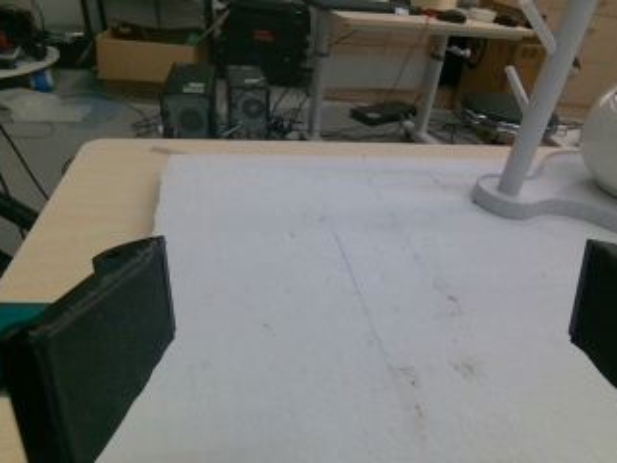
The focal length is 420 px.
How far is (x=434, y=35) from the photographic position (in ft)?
6.220

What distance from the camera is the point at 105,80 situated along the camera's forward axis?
238.7 cm

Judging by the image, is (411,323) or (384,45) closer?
(411,323)

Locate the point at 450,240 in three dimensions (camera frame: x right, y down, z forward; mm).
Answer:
(111, 7, 322)

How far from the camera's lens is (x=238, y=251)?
29.1cm

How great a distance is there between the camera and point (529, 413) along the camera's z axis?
203mm

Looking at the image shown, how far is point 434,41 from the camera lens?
6.207 ft

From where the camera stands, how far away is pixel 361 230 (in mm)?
324

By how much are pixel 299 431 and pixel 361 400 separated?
3.4 cm

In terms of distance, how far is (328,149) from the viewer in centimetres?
48.2

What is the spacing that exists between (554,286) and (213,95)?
1.406 metres

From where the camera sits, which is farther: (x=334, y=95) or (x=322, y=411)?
(x=334, y=95)

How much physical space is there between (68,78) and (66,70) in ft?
0.483

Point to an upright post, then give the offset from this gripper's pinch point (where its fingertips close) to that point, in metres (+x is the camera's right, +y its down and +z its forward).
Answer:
[540, 99], offset (0.167, -0.111, 0.205)

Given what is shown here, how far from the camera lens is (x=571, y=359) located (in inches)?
9.16

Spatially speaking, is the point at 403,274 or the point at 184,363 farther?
the point at 403,274

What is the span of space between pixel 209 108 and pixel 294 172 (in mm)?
1176

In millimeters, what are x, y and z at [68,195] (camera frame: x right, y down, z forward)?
(-205, -31, 368)
